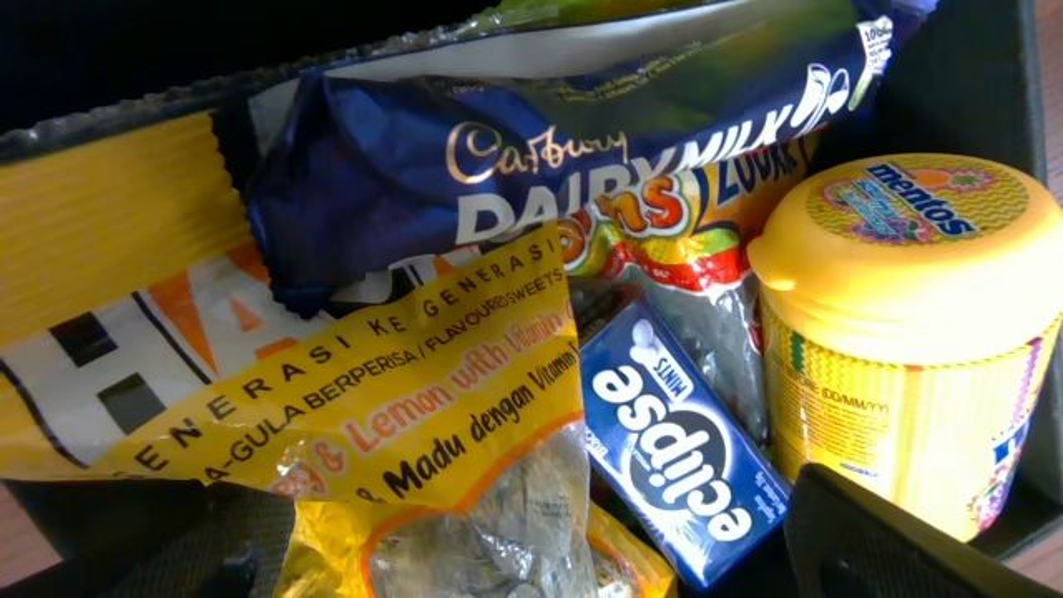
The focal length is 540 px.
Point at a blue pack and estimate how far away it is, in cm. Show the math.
Position in the image: (676, 457)
Edge pixels: (605, 478), (714, 395)
Span in the image = √((714 - 605)² + (478 - 395)²) = 137 px
Actual span ≈ 3.4 cm
Depth = focal length × actual span / span in the image = 540 × 3.4 / 137 = 13.4 cm
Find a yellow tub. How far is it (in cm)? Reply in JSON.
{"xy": [906, 254], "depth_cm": 9.9}
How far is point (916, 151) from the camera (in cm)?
13.2
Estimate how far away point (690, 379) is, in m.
0.135
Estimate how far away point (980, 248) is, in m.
0.095
